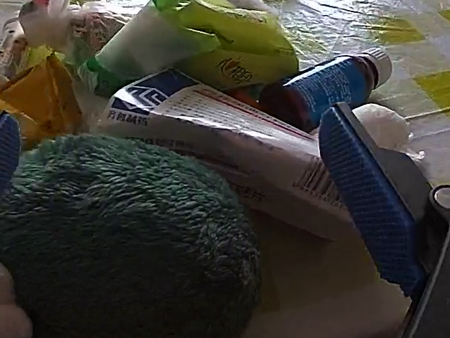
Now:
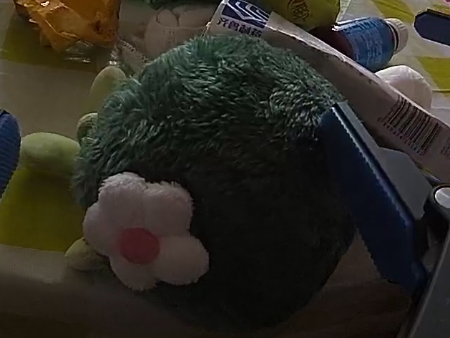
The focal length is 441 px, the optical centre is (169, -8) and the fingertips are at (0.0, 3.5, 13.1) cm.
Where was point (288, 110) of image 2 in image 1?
[103, 201]
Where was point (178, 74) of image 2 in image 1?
[15, 175]
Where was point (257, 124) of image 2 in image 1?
[67, 215]
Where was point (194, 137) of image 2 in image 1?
[11, 226]
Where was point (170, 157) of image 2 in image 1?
out of view
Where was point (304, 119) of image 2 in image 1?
[120, 208]
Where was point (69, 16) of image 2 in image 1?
[22, 120]
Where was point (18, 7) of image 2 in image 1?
out of view
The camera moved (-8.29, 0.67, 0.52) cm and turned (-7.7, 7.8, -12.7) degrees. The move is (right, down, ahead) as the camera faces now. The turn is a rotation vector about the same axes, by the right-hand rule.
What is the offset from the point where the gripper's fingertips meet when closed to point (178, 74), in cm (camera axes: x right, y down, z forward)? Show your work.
In image 1: (15, 175)
Lens distortion: too large to triangulate
Estimated depth ~ 12.5 cm
Right of the camera = (x - centre x) * depth / focal length = (178 - 169) * 12.5 / 441 = 0.3 cm
Down from the camera = (y - centre y) * depth / focal length = (74 - (-8)) * 12.5 / 441 = 2.3 cm
Offset = (right, down, depth) - fingertips = (0.3, 2.3, 12.5) - (0.0, 3.5, 13.1) = (0.3, -1.2, -0.6) cm
Between the fingers? maybe
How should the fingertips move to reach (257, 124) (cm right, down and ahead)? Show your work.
In image 1: (67, 215)
Lens distortion: too large to triangulate
Estimated depth ~ 11.2 cm
Right of the camera ~ 2.3 cm
Down from the camera ~ 3.5 cm
Offset = (right, down, depth) - fingertips = (2.3, 3.5, 11.2) - (0.0, 3.5, 13.1) = (2.3, 0.0, -1.9) cm
Between the fingers? maybe
